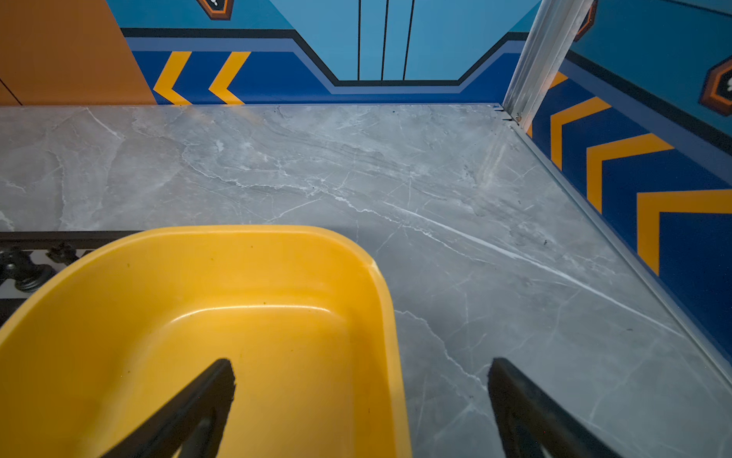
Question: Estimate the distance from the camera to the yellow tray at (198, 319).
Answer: 17.0 cm.

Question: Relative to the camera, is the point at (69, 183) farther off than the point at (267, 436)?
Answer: Yes.

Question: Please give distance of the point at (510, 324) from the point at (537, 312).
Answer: 2.5 cm.

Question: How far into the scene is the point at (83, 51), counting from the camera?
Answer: 34.8 cm.

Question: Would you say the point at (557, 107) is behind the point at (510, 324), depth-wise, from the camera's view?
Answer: Yes.

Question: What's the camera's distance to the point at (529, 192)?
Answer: 27.8 cm.

